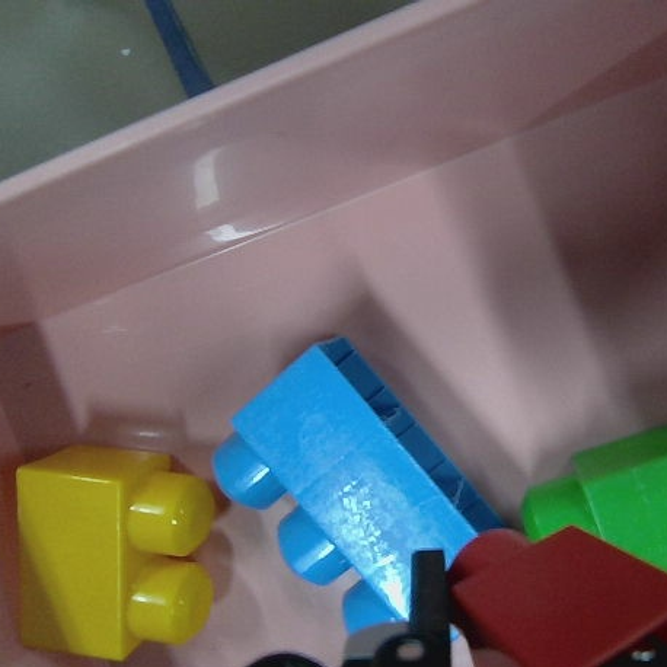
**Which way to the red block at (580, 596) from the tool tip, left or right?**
right

